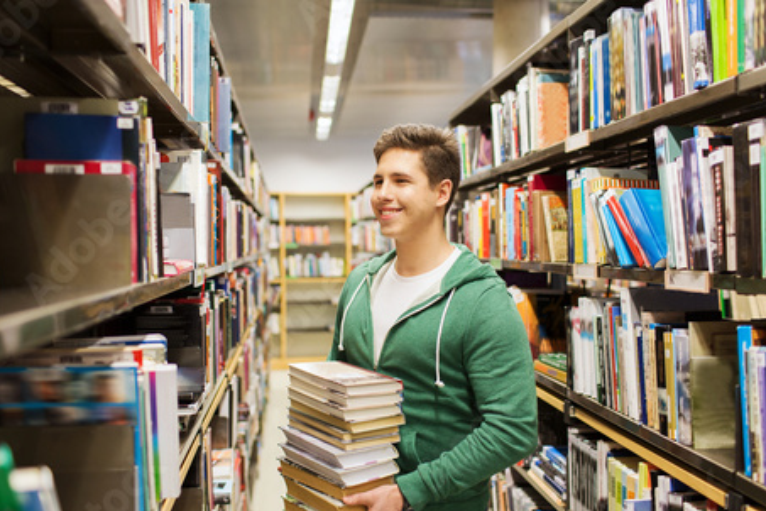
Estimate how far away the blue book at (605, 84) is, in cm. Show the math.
Opposite edges: (604, 35), (606, 124)
True span ≈ 28.6 cm
Span in the image = sqrt((606 - 604)^2 + (124 - 35)^2) = 89 px
Focal length ≈ 580 px
Distance = focal length * true span / span in the image = 580 * 28.6 / 89 = 186.4 cm
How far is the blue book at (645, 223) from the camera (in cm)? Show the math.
Opposite edges: (643, 188), (654, 268)
True span ≈ 22.0 cm
Span in the image = sqrt((654 - 643)^2 + (268 - 188)^2) = 81 px
Distance = focal length * true span / span in the image = 580 * 22.0 / 81 = 157.5 cm
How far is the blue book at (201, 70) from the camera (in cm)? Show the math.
Opposite edges: (200, 3), (203, 122)
True span ≈ 37.2 cm
Span in the image = sqrt((203 - 200)^2 + (122 - 3)^2) = 119 px
Distance = focal length * true span / span in the image = 580 * 37.2 / 119 = 181.3 cm
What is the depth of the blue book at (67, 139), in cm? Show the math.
Opposite edges: (24, 136), (122, 136)
True span ≈ 14.9 cm
Span in the image = 122 - 24 = 98 px
Distance = focal length * true span / span in the image = 580 * 14.9 / 98 = 88.2 cm
